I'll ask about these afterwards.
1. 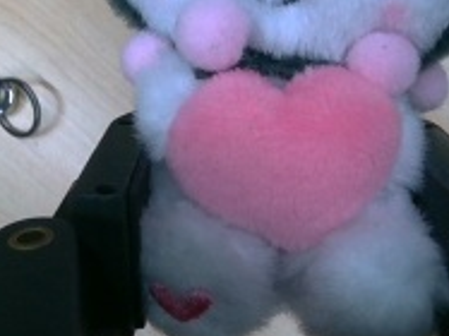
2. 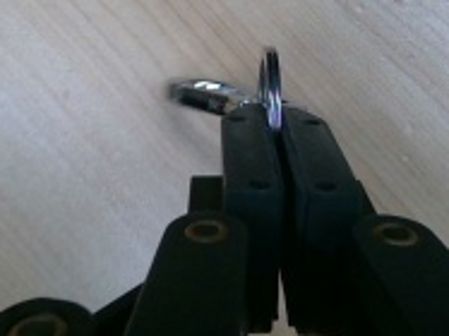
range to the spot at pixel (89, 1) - 0.157 m.
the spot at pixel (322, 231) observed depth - 0.080 m.
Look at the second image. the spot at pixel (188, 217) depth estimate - 0.079 m.
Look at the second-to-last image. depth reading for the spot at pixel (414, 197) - 0.088 m.
